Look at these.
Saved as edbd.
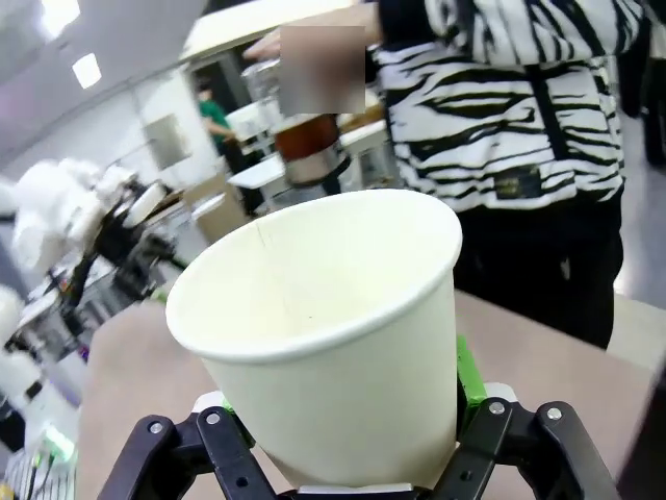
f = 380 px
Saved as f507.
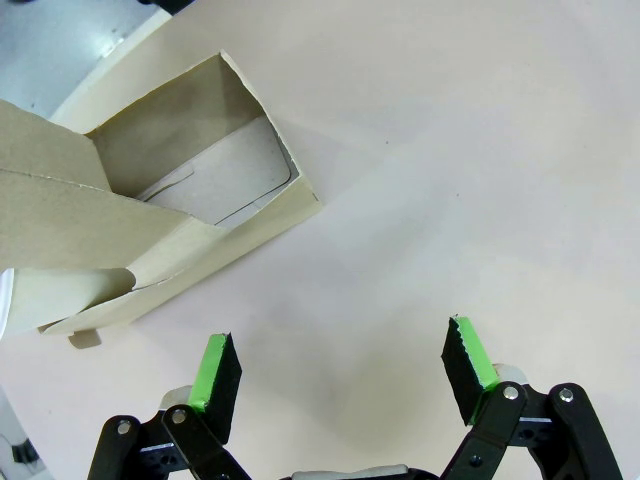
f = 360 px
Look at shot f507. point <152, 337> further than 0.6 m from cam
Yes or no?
No.
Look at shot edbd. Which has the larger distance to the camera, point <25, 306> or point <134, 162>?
Point <134, 162>.
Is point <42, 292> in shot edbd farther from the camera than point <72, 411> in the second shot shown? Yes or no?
Yes.
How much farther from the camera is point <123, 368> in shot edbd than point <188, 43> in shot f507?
0.37 m.
